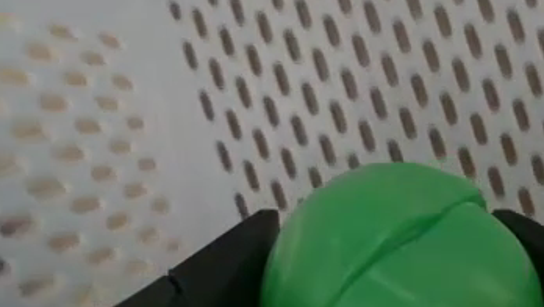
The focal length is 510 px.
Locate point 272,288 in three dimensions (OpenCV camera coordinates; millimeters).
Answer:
(0, 20, 78)

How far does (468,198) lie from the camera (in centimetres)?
7.8

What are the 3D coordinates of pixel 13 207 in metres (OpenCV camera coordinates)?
(-0.069, 0.015, 0.148)

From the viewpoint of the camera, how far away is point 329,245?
0.242 ft

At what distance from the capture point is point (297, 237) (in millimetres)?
78

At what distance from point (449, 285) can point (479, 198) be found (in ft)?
0.066

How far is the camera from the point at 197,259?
84 mm

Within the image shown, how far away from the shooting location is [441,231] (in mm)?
72

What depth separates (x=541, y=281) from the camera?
0.259ft

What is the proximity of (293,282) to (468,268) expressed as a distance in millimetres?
25

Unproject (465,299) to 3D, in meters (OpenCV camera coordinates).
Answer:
(0.026, 0.020, 0.065)

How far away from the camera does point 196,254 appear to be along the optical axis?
8.6cm

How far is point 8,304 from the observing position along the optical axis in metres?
0.144

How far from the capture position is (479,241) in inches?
2.80
